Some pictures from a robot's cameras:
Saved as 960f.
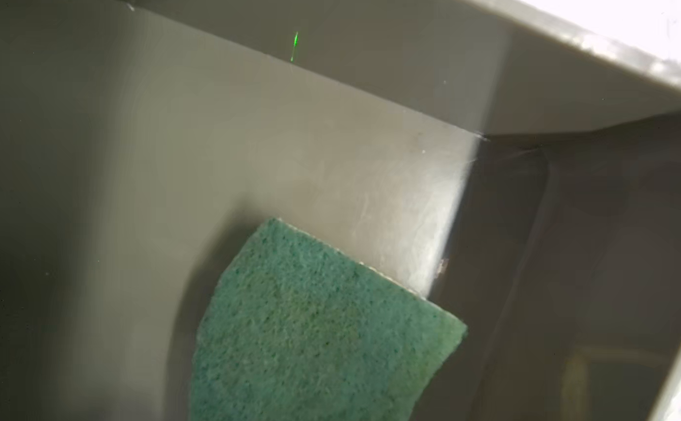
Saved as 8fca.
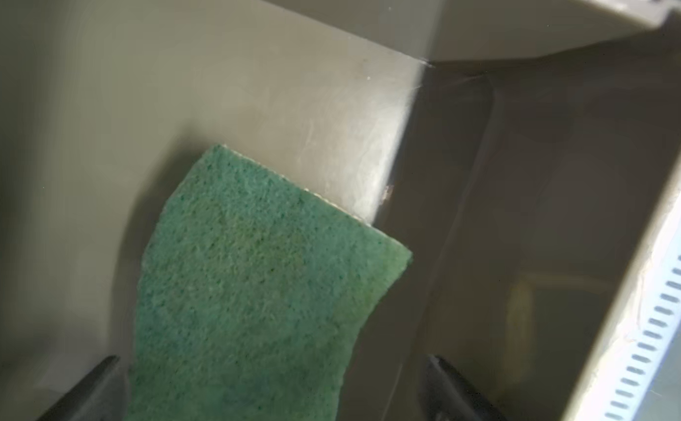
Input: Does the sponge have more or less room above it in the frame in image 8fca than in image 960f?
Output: Less
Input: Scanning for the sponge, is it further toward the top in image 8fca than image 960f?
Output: Yes
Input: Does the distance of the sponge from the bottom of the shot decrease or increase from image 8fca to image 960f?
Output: Decrease
